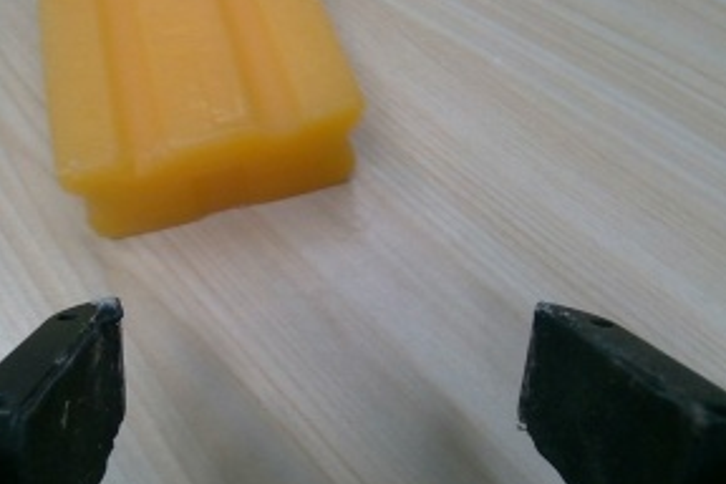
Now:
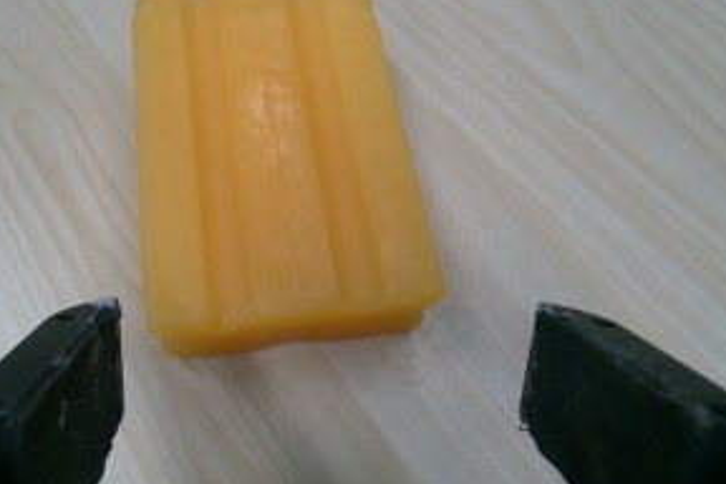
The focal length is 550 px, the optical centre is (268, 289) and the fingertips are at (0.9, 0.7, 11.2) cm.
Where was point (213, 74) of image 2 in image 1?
out of view
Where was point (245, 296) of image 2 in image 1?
[156, 134]
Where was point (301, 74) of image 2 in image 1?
out of view
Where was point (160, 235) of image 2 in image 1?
[65, 92]
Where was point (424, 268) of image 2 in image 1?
[335, 77]
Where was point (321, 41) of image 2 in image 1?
out of view
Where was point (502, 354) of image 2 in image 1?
[446, 189]
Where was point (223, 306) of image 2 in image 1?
[134, 148]
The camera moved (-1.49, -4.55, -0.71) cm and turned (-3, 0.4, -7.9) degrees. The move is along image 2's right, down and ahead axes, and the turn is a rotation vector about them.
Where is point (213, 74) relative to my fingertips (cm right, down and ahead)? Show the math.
In image 1: out of view, so can't triangulate
Depth by eye ≈ 14.9 cm
Right of the camera = (x - centre x) * depth / focal length = (213 - 268) * 14.9 / 550 = -1.5 cm
Down from the camera = (y - centre y) * depth / focal length = (74 - 289) * 14.9 / 550 = -5.8 cm
From the fingertips = (right, down, depth) - fingertips = (-1.5, -5.8, 14.9) - (0.9, 0.7, 11.2) = (-2.4, -6.5, 3.7) cm
Between the fingers? no
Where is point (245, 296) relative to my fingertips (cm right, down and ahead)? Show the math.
In image 1: (156, 134)
Lens distortion: small
Corrected for the turn = (156, 134) rotated by (3, -0.4, 7.9) degrees = (175, 88)
Disparity in y = 88 - 296 = -208 px
Pixels from centre = 88 - 289 = -201 px
Depth = (focal length * move down - pixels from centre * move ahead) / disparity = (550 * (-4.55) - (-201) * (-0.71)) / (-208) = (-2502.5 - 142.71) / (-208) = -2645.21 / (-208) = 12.7 cm
Right of the camera = (x - centre x) * depth / focal length = (245 - 268) * 12.7 / 550 = -0.5 cm
Down from the camera = (y - centre y) * depth / focal length = (296 - 289) * 12.7 / 550 = 0.2 cm
From the fingertips = (right, down, depth) - fingertips = (-0.5, 0.2, 12.7) - (0.9, 0.7, 11.2) = (-1.4, -0.5, 1.5) cm
Between the fingers? no
